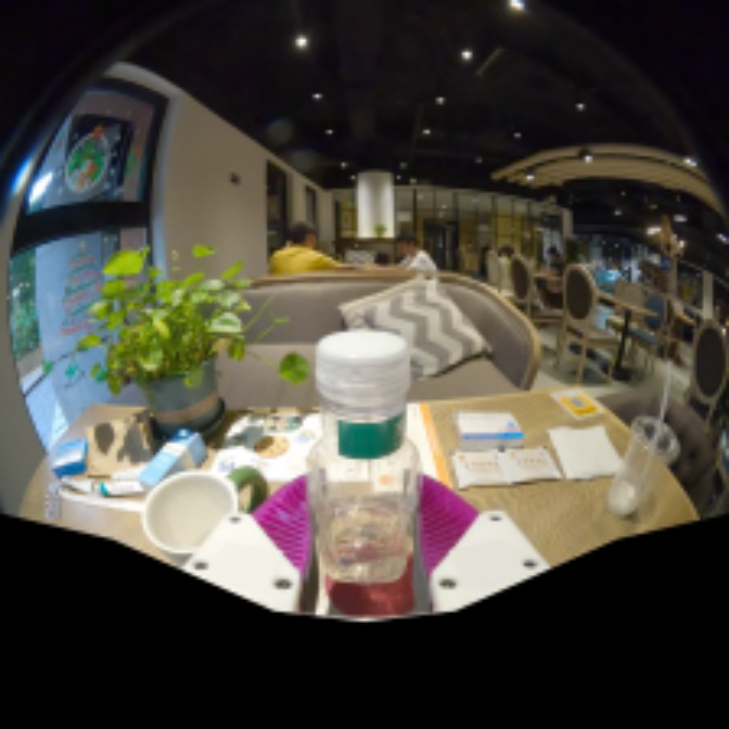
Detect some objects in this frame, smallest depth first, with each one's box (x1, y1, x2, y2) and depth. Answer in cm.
- white cup: [143, 472, 238, 563]; 18.2 cm
- green tape roll: [228, 465, 270, 514]; 21.8 cm
- potted green plant: [75, 247, 309, 436]; 28.9 cm
- blue and white box: [140, 430, 208, 488]; 29.9 cm
- white napkin: [550, 426, 622, 478]; 30.5 cm
- blue and white box: [456, 413, 524, 452]; 35.6 cm
- yellow card: [553, 391, 602, 420]; 44.1 cm
- chevron pillow: [361, 280, 491, 378]; 108.1 cm
- gray sofa: [218, 270, 540, 407]; 132.1 cm
- wooden chair: [553, 264, 618, 384]; 172.1 cm
- wooden chair: [511, 254, 563, 325]; 242.3 cm
- wooden chair: [485, 251, 504, 293]; 338.2 cm

